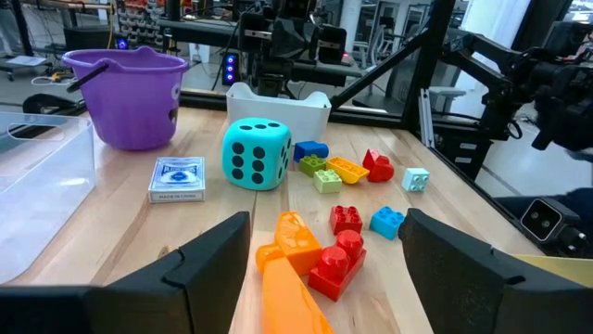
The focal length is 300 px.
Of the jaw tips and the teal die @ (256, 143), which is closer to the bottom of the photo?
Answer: the jaw tips
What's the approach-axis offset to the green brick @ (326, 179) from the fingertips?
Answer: 30.4 centimetres
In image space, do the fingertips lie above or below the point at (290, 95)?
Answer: below
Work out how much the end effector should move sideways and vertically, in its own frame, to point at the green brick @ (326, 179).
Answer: right 2.8 centimetres, down 10.4 centimetres
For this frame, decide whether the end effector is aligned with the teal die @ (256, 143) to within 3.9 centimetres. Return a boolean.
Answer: false
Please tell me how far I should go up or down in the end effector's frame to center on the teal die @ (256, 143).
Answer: down 4.4 centimetres
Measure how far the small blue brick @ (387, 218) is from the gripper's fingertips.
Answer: 27.7 centimetres
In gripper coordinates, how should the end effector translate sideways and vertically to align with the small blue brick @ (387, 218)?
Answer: right 9.7 centimetres, down 12.5 centimetres
